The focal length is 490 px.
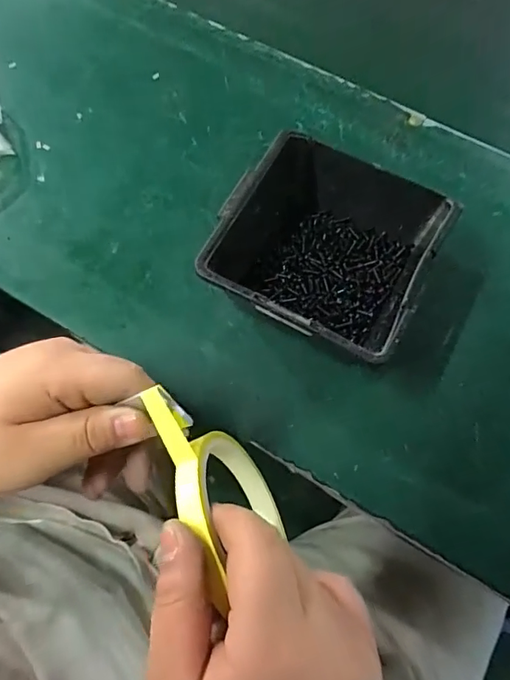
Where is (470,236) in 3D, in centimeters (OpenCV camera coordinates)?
(15.2, -7.3, 34.3)

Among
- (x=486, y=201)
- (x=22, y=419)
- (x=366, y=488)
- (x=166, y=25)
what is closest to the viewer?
(x=22, y=419)

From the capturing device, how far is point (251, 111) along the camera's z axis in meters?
0.38

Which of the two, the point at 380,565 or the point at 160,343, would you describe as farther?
the point at 380,565

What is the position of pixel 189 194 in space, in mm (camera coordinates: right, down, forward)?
(-49, -108, 361)

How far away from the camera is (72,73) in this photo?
0.40 metres

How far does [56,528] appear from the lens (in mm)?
366

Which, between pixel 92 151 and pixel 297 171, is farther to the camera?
pixel 92 151

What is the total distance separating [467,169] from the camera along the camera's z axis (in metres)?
0.37

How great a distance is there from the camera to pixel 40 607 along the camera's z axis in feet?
0.92

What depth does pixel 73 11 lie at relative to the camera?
43.2cm

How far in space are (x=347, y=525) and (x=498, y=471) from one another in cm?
21.5

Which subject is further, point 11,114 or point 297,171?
point 11,114

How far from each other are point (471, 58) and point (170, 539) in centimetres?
106.3

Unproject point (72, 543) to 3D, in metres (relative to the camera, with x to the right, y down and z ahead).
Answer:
(-0.133, 0.149, 0.356)

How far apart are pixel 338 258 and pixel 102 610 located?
0.27 m

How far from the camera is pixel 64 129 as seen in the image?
15.00 inches

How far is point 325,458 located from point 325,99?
28.0cm

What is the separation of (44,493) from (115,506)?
0.06m

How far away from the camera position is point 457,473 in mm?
287

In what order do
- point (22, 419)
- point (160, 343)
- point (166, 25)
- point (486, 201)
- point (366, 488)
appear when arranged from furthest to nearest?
point (166, 25), point (486, 201), point (160, 343), point (366, 488), point (22, 419)

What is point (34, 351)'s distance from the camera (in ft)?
0.78

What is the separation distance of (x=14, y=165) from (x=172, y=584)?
0.33 meters
